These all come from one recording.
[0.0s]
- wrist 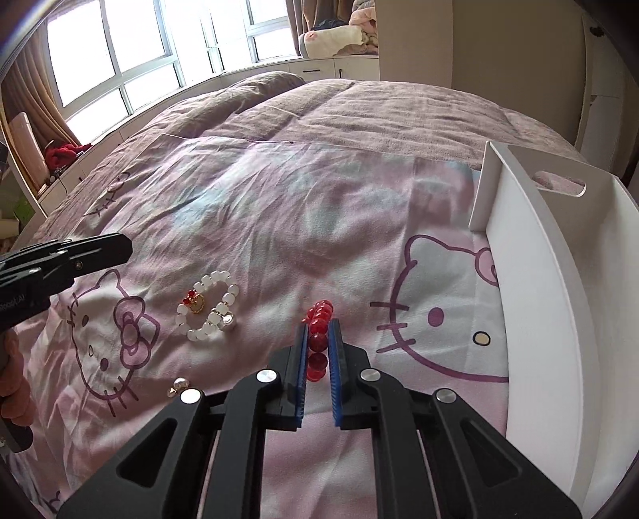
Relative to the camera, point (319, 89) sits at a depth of 56.3 cm.
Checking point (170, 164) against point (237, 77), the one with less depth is point (170, 164).
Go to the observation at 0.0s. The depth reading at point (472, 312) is 16.2 cm.
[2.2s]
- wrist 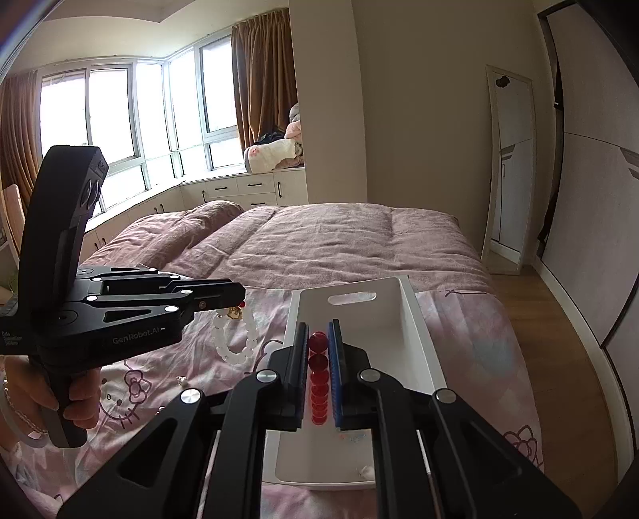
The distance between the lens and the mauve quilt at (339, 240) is 72.1 cm.
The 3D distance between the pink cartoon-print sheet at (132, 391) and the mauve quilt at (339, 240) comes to 65.7 cm.
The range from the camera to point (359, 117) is 119.9 cm.
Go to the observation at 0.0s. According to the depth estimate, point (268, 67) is 140.8 cm from the camera.
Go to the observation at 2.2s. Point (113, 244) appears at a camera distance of 97.8 cm.
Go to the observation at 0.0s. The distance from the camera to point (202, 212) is 26.6 cm.
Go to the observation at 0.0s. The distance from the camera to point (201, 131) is 43.9 cm.
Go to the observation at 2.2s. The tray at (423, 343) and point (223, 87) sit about 294.4 cm from each other.
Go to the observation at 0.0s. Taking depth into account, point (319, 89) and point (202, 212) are 54.4 cm apart.
